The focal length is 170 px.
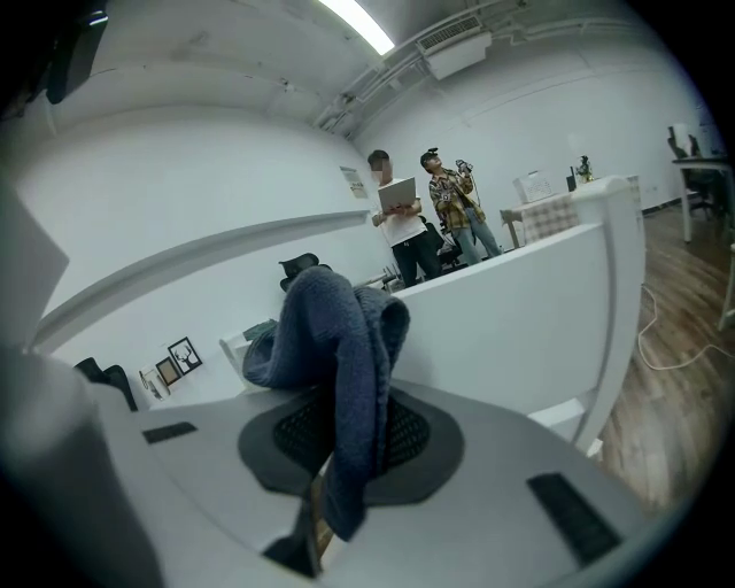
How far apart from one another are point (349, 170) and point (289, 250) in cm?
167.5

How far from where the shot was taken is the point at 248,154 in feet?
3.780

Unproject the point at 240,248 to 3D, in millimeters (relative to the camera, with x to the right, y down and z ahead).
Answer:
(-937, -346, 1160)

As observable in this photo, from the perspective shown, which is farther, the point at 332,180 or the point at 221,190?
the point at 332,180

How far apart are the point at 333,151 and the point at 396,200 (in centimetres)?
175.2

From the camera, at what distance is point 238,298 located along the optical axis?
1.098 meters

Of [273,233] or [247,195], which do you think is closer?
[247,195]

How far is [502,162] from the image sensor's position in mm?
1589

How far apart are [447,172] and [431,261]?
0.938 metres

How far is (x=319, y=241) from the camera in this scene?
1.742 m

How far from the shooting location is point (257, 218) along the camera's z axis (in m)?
1.169

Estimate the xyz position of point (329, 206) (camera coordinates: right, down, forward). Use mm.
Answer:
(-364, -955, 1765)

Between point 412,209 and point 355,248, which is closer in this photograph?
point 412,209

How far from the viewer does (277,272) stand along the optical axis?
53.23 inches

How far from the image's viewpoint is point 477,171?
1834 millimetres

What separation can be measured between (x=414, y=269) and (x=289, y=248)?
3.778ft

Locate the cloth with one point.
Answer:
(341,346)

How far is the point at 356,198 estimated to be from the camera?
2181 mm
